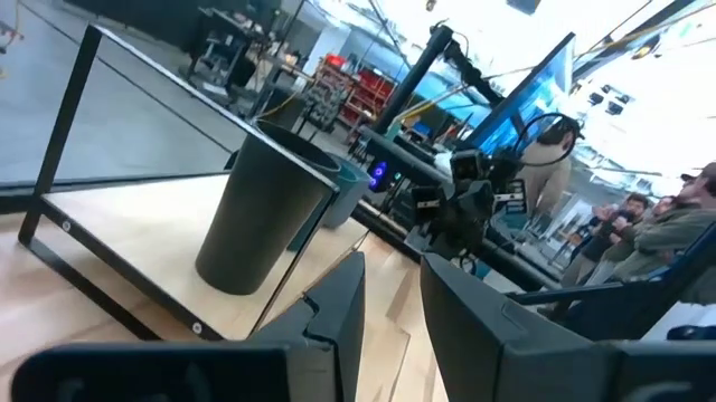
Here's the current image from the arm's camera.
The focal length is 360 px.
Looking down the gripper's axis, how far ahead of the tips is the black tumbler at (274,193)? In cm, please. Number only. 15.9
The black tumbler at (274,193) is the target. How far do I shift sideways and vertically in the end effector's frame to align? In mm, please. left 75 / down 29
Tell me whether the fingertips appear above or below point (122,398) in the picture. above
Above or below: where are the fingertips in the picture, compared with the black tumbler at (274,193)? below
